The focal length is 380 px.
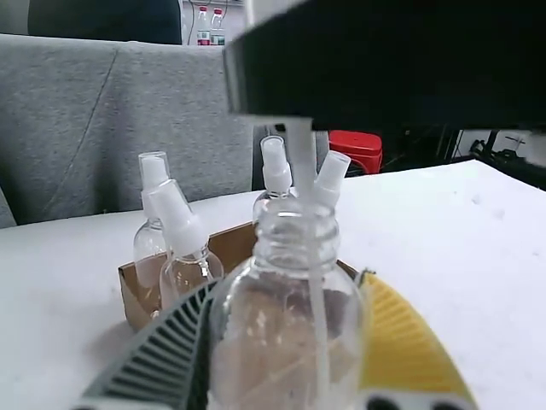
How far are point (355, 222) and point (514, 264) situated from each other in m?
0.18

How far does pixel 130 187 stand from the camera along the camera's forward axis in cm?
47.6

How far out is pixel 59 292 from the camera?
14.03 inches

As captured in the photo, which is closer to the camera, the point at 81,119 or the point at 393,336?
the point at 393,336

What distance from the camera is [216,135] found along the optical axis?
499mm

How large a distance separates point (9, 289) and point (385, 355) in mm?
383

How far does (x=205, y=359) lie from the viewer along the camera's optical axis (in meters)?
0.09

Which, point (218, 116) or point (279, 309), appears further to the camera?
point (218, 116)

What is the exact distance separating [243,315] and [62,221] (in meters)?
0.44

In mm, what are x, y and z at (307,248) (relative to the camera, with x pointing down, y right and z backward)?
(10, 8, -96)

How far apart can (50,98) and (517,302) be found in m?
0.53

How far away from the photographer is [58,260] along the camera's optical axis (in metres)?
0.40

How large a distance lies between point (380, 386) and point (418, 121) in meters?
0.05

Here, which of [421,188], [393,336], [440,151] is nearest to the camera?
[393,336]

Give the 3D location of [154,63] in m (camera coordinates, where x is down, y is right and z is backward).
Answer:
(-0.157, -0.132, -0.427)

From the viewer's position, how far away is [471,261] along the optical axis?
44.0cm

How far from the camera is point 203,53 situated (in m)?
0.45

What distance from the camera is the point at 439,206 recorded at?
0.56 meters

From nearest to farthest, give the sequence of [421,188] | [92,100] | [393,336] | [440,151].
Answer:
1. [393,336]
2. [92,100]
3. [421,188]
4. [440,151]

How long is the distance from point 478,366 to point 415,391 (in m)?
0.28

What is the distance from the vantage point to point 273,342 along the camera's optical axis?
3.83 inches

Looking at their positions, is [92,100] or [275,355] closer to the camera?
[275,355]

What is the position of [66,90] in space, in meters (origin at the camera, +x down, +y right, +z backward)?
(-0.125, -0.224, -0.417)
